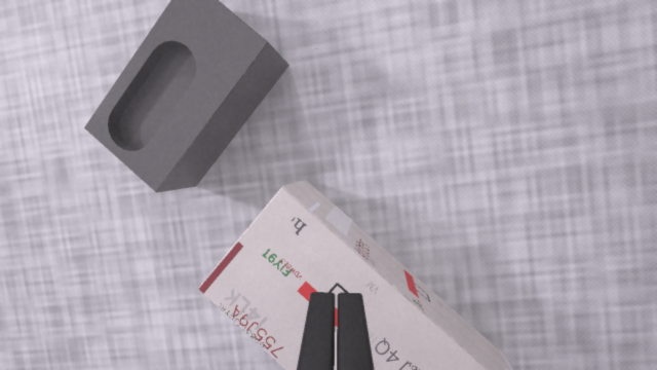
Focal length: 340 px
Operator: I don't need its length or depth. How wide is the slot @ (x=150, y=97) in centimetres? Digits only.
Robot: 2.7
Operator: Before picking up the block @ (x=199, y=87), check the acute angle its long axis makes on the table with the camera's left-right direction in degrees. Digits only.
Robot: 50
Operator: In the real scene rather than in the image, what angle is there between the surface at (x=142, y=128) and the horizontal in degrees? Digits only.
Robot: 0
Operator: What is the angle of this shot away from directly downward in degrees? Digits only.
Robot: 9
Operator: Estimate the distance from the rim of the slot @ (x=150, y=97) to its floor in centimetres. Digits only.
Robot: 0.8
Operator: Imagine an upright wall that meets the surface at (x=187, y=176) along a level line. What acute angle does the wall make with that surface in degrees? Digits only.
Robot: 0
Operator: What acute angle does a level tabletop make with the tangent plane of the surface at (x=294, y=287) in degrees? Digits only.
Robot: 0
